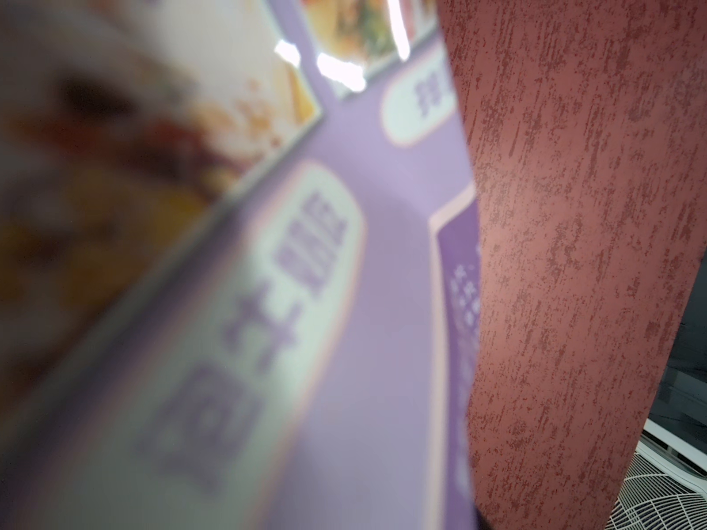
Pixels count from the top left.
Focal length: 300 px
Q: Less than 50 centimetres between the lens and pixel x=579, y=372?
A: No
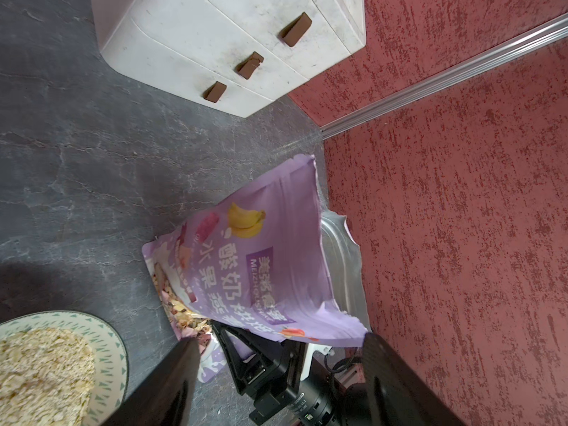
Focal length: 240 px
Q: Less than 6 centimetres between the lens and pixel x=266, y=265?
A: No
